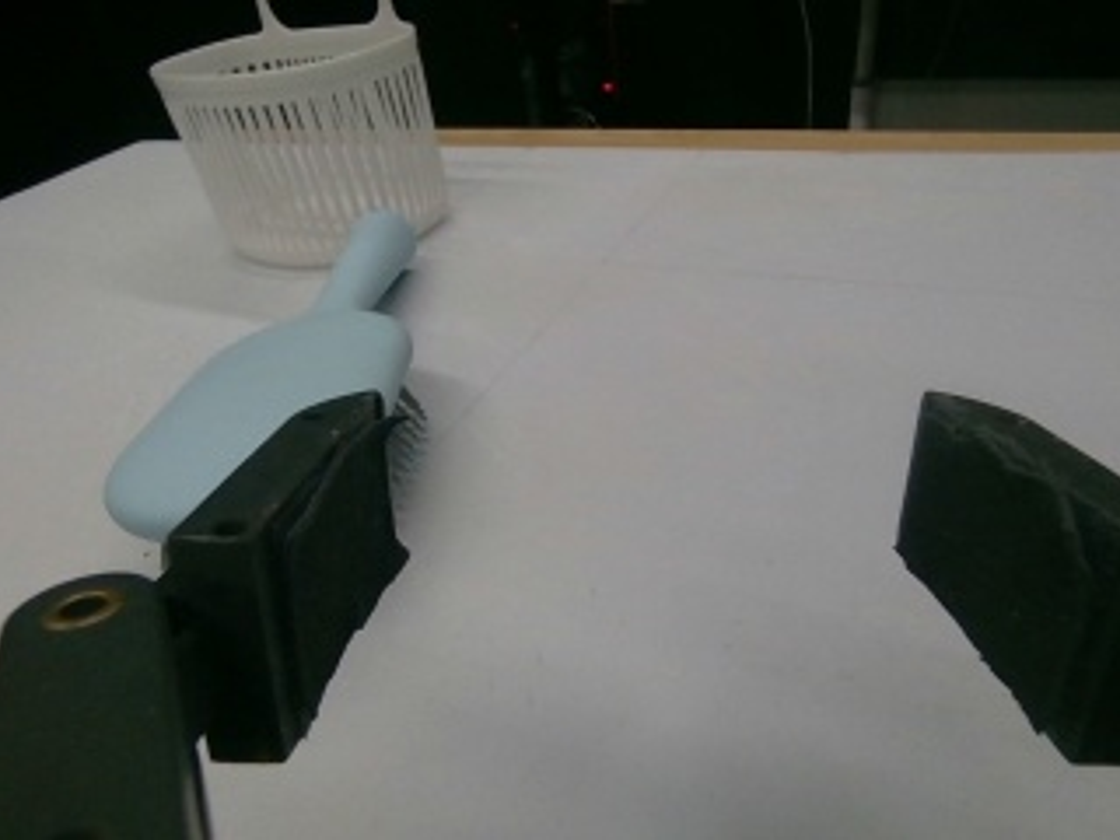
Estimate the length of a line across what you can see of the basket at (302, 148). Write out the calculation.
Physical size ≈ 11.8 cm
Opposite edges: (195, 167), (426, 87)
Size in the image = √((426 - 195)² + (167 - 87)²) = 244 px
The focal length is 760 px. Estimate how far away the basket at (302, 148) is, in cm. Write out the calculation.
Depth = focal length × physical size / size in the image = 760 × 11.8 / 244 = 36.8 cm
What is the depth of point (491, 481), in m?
0.234
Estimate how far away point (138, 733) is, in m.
0.051
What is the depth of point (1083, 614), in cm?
7.1
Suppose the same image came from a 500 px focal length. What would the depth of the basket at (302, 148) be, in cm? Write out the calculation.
Depth = focal length × physical size / size in the image = 500 × 11.8 / 244 = 24.2 cm
